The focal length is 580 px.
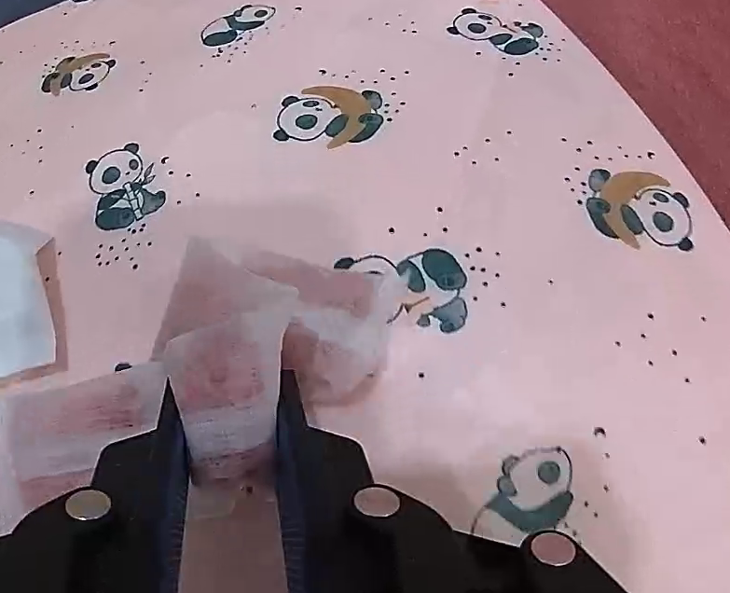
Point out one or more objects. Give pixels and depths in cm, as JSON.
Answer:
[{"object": "pink-white wrapper", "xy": [256, 333], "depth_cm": 11.9}]

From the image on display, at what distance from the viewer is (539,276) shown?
0.15 m

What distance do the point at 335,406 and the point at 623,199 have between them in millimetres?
102

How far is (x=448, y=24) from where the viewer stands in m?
0.20

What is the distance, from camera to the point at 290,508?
0.298ft

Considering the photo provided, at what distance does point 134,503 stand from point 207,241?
0.10 metres

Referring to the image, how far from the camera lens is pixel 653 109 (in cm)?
33.0

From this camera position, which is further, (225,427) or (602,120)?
(602,120)

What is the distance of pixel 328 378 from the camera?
0.14 meters

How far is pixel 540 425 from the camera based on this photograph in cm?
13.0

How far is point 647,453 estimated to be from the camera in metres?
0.12

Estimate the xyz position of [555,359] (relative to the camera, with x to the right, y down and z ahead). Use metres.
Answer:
(0.047, 0.016, 0.137)

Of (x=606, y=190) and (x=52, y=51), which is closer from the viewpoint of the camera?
(x=606, y=190)

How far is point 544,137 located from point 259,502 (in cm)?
13.3

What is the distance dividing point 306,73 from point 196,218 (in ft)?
0.23

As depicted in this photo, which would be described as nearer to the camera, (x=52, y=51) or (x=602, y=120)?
(x=602, y=120)

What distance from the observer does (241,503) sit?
0.13m

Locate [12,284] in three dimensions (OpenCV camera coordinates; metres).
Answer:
(-0.097, -0.002, 0.139)
